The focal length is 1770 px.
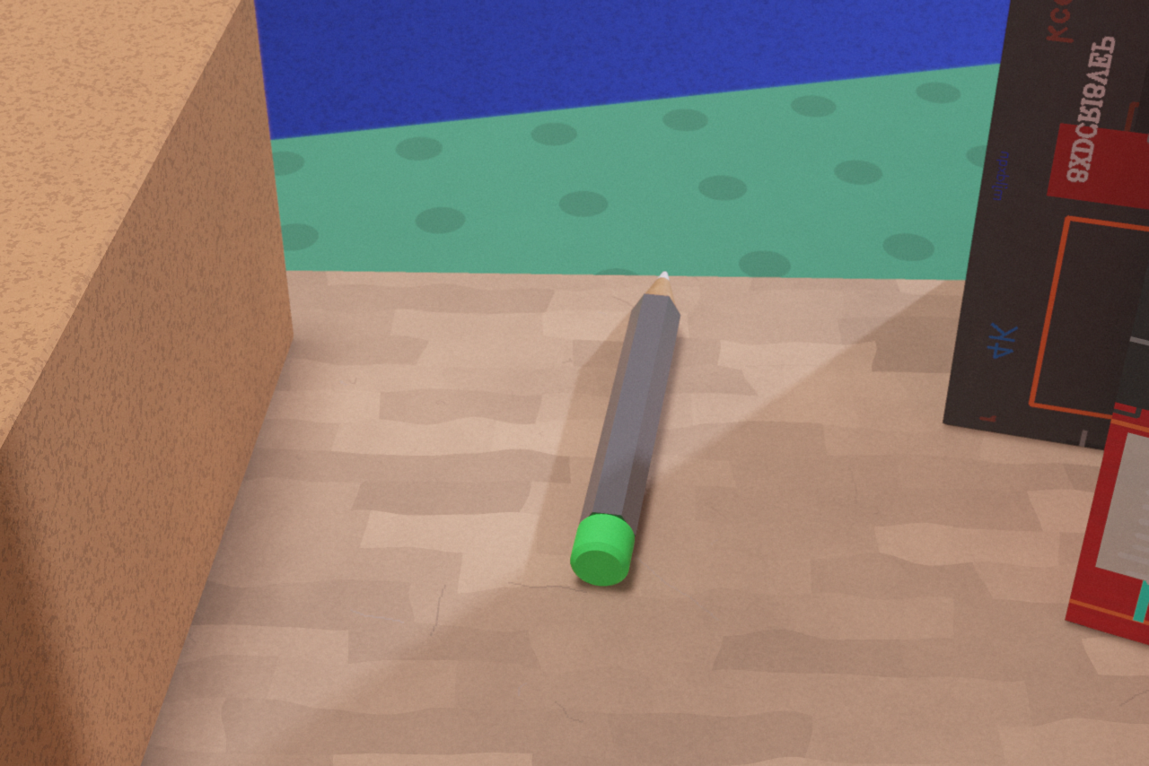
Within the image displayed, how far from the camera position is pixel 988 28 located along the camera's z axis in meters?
1.868

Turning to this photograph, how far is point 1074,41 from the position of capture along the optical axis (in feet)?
0.941

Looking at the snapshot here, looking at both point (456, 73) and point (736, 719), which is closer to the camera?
point (736, 719)

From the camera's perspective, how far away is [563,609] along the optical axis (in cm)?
30.0

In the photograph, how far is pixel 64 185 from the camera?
0.256 meters

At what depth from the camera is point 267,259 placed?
336 mm

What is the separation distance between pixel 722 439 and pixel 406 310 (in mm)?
76

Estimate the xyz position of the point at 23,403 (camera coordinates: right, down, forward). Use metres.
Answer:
(-0.067, 0.002, 0.217)

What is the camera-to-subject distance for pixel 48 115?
10.75 inches

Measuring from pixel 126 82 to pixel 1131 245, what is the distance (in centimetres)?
17.0

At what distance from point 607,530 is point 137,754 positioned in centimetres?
8.4

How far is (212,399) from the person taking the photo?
0.302 metres

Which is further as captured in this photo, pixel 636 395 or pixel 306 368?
pixel 306 368

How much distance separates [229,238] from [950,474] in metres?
0.137

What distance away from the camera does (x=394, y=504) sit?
0.321 metres

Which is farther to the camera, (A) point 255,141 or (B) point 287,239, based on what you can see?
(B) point 287,239

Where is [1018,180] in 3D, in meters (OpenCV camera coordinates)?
(0.076, -0.035, 0.304)

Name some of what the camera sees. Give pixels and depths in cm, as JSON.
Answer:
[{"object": "pencil", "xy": [627, 440], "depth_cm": 32.0}]
